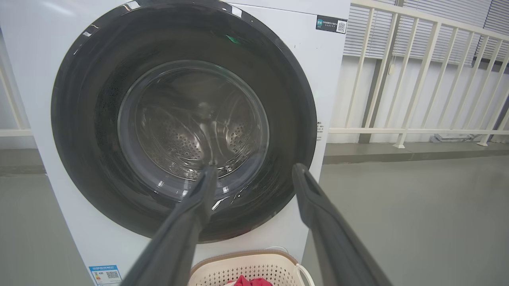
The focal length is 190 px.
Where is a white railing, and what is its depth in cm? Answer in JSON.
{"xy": [455, 127], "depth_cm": 167.7}
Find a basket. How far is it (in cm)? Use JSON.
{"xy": [269, 264], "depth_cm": 51.8}
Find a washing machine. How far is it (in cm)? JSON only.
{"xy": [172, 86], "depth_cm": 37.3}
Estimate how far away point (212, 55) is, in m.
0.333
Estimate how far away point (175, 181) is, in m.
0.457
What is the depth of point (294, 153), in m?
0.409
